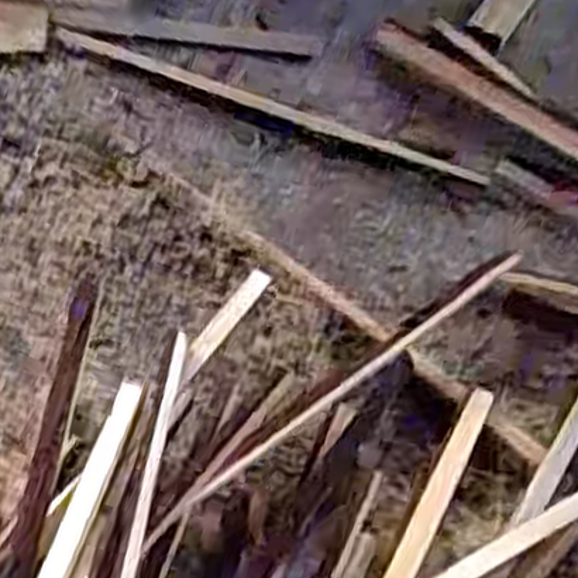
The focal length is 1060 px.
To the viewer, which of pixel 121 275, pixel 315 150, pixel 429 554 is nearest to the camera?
pixel 429 554

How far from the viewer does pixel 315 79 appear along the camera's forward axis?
1.148 metres

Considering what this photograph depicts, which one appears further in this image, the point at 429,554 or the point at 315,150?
the point at 315,150

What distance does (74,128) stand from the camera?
1.066 metres

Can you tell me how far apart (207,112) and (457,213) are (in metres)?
0.273

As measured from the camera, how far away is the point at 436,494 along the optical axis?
89.3cm

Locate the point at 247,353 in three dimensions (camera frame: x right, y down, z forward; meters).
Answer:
(-0.037, 0.057, 0.943)

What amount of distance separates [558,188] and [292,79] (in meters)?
0.294

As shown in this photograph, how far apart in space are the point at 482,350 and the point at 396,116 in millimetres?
271

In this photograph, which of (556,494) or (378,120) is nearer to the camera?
(556,494)

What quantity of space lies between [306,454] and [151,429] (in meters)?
0.166

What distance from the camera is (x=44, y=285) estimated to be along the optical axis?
96.4 cm

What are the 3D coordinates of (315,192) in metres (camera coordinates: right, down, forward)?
(0.024, -0.094, 1.047)

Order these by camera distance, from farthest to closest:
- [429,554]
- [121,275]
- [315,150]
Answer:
[315,150]
[121,275]
[429,554]

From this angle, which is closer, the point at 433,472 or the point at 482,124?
the point at 433,472

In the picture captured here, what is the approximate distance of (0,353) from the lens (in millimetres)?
918

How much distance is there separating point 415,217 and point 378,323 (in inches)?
5.42

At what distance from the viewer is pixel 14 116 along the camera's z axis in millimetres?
1046

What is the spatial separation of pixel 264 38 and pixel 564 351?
1.463 ft

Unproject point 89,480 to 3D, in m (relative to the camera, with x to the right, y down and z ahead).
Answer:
(-0.149, 0.143, 0.781)

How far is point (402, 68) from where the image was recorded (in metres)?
1.140

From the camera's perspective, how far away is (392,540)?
0.861 m

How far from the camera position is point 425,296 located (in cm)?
99.1
